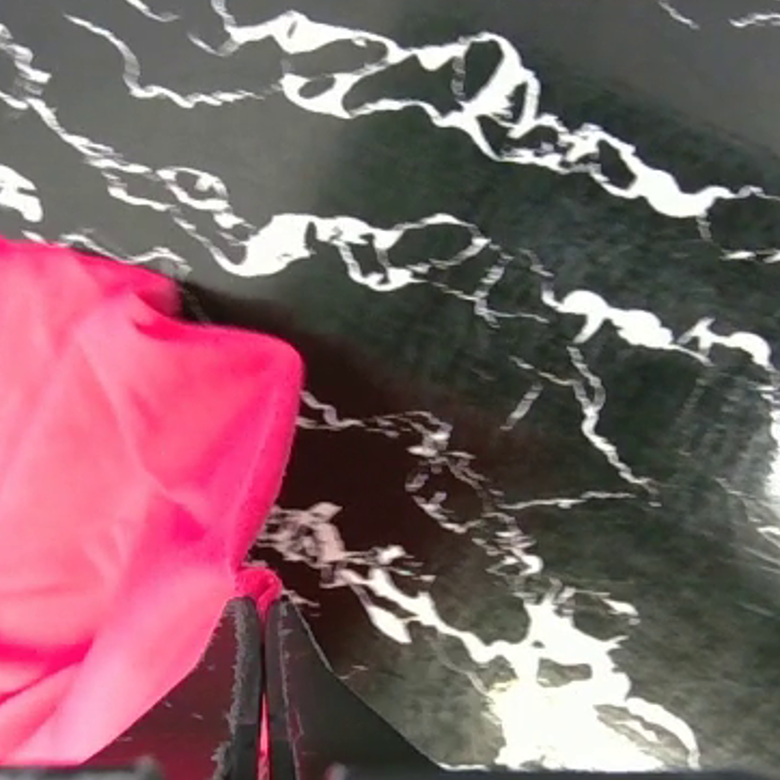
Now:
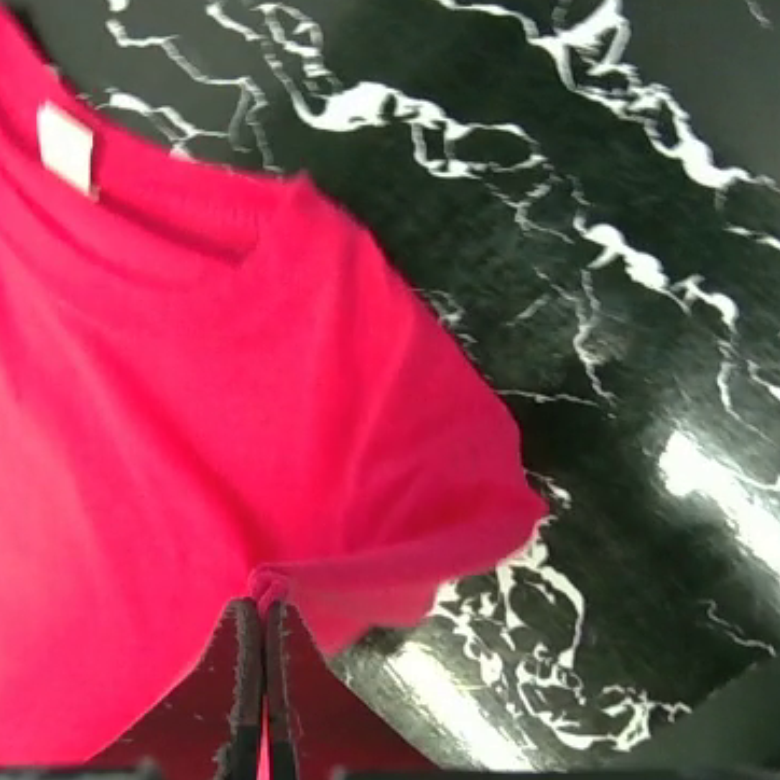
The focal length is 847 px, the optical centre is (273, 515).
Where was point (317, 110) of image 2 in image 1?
[239, 259]
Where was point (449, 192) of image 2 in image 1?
[398, 304]
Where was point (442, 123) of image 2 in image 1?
[370, 235]
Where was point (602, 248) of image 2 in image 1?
[583, 318]
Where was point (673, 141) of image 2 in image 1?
[627, 179]
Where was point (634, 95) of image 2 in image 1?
[567, 145]
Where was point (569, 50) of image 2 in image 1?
[483, 120]
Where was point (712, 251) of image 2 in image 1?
[713, 287]
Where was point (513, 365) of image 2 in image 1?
[523, 472]
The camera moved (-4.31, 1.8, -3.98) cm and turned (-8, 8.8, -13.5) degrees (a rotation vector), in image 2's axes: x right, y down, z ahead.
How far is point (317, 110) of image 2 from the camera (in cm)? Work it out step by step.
Same point in image 1: (239, 259)
Lens distortion: small
Corrected for the turn = (239, 259) rotated by (8, -8.8, 13.5) degrees = (182, 103)
Parallax in x = 182 - 317 = -135 px
Pixels from centre = 182 - 273 = -91 px
Depth = (focal length * move right - pixels from centre * move ahead) / parallax = (847 * (-4.31) - (-91) * (-3.98)) / (-135) = (-3650.57 - 362.18) / (-135) = -4012.75 / (-135) = 29.7 cm
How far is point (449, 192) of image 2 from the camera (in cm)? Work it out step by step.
Same point in image 1: (398, 304)
Lens distortion: small
Corrected for the turn = (398, 304) rotated by (8, -8.8, 13.5) degrees = (332, 200)
Parallax in x = 332 - 449 = -117 px
Pixels from centre = 332 - 273 = 59 px
Depth = (focal length * move right - pixels from centre * move ahead) / parallax = (847 * (-4.31) - 59 * (-3.98)) / (-117) = (-3650.57 - (-234.82)) / (-117) = -3415.75 / (-117) = 29.2 cm
